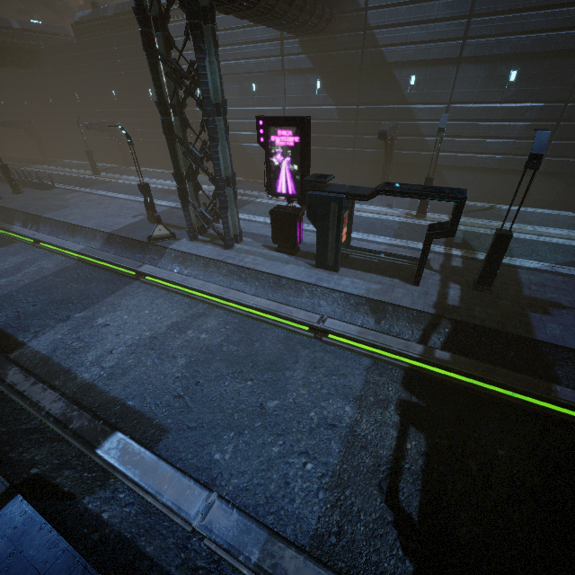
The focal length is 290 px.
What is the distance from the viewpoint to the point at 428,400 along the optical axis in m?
8.79

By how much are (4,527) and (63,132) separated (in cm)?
4695

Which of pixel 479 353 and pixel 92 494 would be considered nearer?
pixel 92 494

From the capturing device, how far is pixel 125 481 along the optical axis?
22.9ft

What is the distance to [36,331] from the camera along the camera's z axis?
11961mm

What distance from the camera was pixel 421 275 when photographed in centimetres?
1163

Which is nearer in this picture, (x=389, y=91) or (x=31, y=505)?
(x=31, y=505)

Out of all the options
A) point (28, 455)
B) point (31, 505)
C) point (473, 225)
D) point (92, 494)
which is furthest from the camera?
point (473, 225)

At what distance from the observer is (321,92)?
21.6 m

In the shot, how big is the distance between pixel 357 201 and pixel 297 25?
11.2 metres

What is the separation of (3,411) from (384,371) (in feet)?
39.2

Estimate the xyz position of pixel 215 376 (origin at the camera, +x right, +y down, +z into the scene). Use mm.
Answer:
(-2453, 3032, 9750)

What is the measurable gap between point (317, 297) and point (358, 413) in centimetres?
511

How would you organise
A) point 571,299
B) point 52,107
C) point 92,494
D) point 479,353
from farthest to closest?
point 52,107 > point 571,299 > point 479,353 > point 92,494

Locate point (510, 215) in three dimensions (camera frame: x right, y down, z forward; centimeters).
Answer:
(1422, -461, 1831)

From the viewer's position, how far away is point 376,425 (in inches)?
322

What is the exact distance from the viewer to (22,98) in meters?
37.9

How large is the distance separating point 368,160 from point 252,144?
10701 mm

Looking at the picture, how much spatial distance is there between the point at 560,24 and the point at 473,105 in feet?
15.0

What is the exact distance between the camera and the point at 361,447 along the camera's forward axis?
7.67 metres

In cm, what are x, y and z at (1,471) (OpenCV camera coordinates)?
(-654, 420, 657)

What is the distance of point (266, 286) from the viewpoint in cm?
1330

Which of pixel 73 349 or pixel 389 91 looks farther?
pixel 389 91
